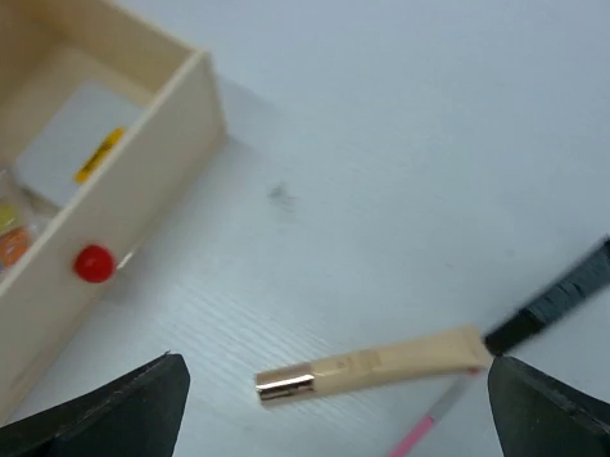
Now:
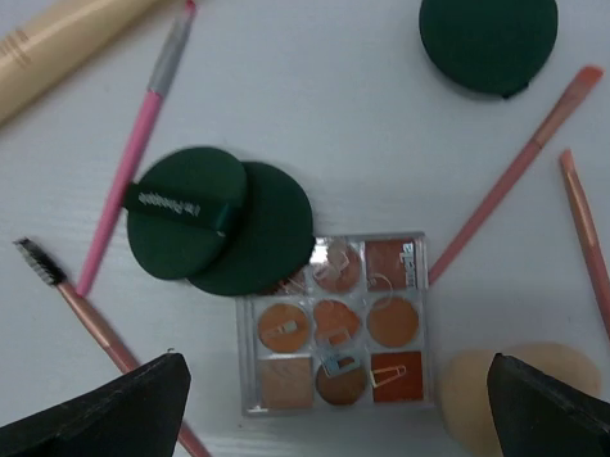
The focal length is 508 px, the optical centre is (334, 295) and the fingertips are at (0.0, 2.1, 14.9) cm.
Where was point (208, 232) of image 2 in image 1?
out of view
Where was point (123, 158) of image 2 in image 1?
[392, 451]
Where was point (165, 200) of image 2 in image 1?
out of view
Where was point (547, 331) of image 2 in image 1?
out of view
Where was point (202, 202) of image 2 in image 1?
out of view
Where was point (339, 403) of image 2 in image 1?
out of view
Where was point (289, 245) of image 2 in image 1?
out of view
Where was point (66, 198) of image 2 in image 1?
out of view
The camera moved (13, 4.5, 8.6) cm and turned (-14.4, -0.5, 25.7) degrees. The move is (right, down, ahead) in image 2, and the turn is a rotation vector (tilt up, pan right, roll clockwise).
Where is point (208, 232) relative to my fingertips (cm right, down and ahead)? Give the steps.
Match in image 1: out of view, so can't triangulate
Depth by eye ≈ 16.9 cm
Right of the camera = (x - centre x) * depth / focal length = (208 - 334) * 16.9 / 508 = -4.2 cm
Down from the camera = (y - centre y) * depth / focal length = (232 - 295) * 16.9 / 508 = -2.1 cm
Offset = (right, down, depth) - fingertips = (-4.2, -2.1, 16.9) - (0.0, 2.1, 14.9) = (-4.2, -4.2, 2.0) cm
Would the fingertips close on that exact spot? no
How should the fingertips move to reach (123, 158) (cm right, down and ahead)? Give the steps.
Match in image 1: (392, 451)
Lens distortion: small
Corrected for the turn = (392, 451) rotated by (14.4, 0.5, -25.7) degrees = (426, 283)
Disparity in x = 426 - 123 = 303 px
Pixels from centre = 426 - 334 = 92 px
Depth = (focal length * move right - pixels from centre * move ahead) / disparity = (508 * 13 - 92 * 8.6) / 303 = (6604 - 791.2) / 303 = 5812.8 / 303 = 19.2 cm
Right of the camera = (x - centre x) * depth / focal length = (123 - 334) * 19.2 / 508 = -8.0 cm
Down from the camera = (y - centre y) * depth / focal length = (158 - 295) * 19.2 / 508 = -5.2 cm
Offset = (right, down, depth) - fingertips = (-8.0, -5.2, 19.2) - (0.0, 2.1, 14.9) = (-8.0, -7.3, 4.3) cm
Would the fingertips close on that exact spot? no
